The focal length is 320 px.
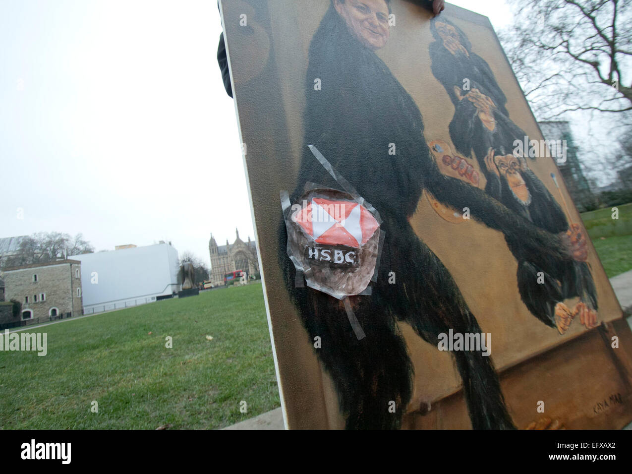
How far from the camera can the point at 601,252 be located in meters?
8.51

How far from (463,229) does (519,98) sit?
1.85 m

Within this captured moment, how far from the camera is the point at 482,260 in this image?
203 cm

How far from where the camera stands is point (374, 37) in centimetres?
205

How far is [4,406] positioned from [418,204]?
15.8 feet

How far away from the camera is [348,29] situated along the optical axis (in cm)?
192

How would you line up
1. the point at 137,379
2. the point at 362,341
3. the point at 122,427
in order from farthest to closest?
the point at 137,379
the point at 122,427
the point at 362,341

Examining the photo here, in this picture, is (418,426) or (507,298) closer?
(418,426)

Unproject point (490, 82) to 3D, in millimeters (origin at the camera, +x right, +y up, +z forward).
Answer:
(1517, 1338, 2772)

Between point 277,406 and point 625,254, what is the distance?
10117 mm

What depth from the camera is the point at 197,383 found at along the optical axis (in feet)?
11.2

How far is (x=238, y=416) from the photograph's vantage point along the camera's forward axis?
8.44 feet

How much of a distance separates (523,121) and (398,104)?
5.27 feet

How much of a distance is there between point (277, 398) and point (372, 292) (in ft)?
6.17

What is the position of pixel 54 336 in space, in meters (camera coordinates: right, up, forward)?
(-8.19, -3.14, 10.14)

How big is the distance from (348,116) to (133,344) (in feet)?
21.0

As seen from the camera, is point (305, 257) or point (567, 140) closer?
point (305, 257)

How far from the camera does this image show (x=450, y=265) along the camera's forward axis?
187 cm

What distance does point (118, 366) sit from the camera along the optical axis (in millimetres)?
4591

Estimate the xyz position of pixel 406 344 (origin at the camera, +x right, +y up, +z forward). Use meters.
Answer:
(0.43, -0.52, 1.53)

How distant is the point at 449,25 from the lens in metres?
2.62
